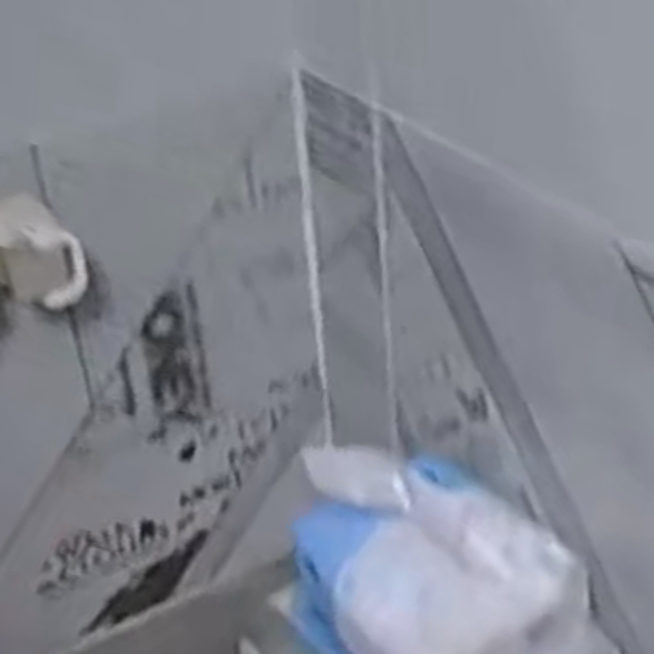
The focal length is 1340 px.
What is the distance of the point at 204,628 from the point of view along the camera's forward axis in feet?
2.712

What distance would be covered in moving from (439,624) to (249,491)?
0.237 m

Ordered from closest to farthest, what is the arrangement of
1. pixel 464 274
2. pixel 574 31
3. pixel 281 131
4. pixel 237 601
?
pixel 574 31 → pixel 464 274 → pixel 281 131 → pixel 237 601

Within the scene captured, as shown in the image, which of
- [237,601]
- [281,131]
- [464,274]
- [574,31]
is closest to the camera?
[574,31]

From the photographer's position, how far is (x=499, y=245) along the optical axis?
595mm

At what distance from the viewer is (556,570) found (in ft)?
1.939

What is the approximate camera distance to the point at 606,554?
58.2 centimetres

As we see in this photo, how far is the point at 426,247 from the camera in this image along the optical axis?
0.641 meters

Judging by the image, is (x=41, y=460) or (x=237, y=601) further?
(x=237, y=601)

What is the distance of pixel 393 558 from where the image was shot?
1.968 feet

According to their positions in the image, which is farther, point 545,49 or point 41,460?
point 41,460

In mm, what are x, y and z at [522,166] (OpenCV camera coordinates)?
(81, -66, 561)

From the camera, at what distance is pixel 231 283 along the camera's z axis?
71.9cm

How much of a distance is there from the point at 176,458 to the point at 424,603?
0.210 meters

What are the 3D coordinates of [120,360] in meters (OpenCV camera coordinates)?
(-0.108, 0.018, 0.709)

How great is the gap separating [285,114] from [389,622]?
0.265 m

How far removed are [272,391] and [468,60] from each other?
261 mm

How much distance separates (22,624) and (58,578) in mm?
32

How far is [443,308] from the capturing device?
2.137 feet

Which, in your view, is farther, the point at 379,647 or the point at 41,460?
the point at 41,460

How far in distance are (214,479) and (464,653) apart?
248 millimetres

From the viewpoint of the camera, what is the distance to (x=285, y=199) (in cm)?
72.2

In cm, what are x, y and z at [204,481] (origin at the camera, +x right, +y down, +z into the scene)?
(-7.0, 8.9, 77.4)
